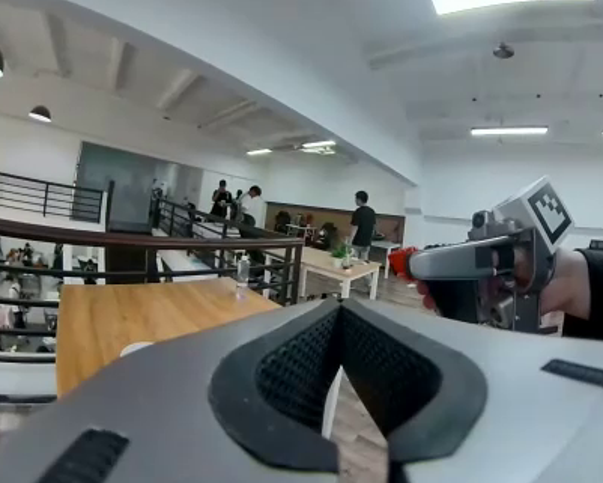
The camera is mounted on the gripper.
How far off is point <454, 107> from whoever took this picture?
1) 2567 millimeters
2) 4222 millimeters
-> 1
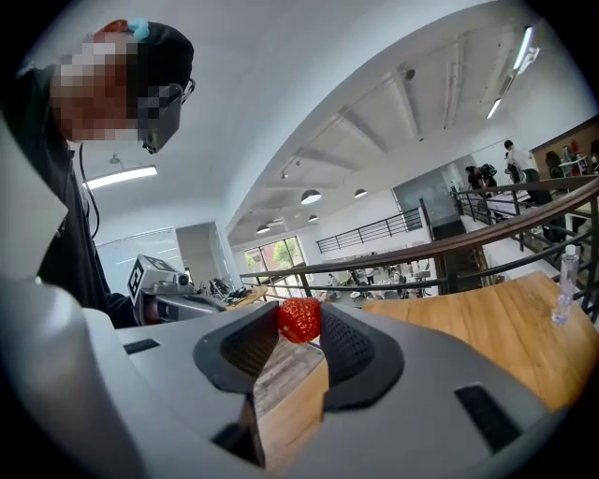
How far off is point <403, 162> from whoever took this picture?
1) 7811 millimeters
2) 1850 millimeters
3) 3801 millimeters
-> 3
